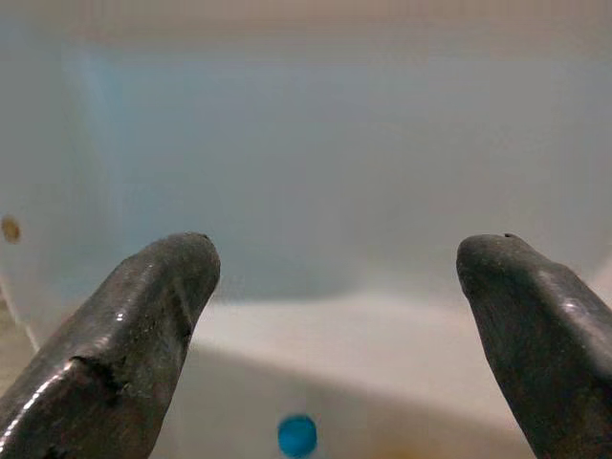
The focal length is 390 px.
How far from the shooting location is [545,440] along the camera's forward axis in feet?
0.219

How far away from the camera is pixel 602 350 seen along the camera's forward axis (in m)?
0.056

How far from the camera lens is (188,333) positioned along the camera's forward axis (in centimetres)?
8.1

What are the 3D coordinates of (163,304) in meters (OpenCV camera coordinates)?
(-0.026, 0.015, 0.071)

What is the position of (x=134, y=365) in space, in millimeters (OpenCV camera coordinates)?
(-28, 23, 63)

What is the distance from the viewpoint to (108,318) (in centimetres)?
6.1

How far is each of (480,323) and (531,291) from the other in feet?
0.078

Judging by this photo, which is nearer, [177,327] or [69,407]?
[69,407]

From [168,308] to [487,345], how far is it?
0.070 meters

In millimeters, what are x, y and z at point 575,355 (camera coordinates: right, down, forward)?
(42, 20, 59)

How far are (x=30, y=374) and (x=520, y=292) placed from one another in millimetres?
82

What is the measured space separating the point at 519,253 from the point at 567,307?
0.018m

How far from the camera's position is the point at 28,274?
0.254 m

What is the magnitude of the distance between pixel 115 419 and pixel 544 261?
3.20 inches

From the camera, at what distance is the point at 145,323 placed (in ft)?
0.214

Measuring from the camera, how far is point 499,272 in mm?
79

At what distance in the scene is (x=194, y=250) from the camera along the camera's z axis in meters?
0.085

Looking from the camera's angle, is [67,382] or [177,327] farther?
[177,327]

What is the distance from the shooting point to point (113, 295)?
6.6cm
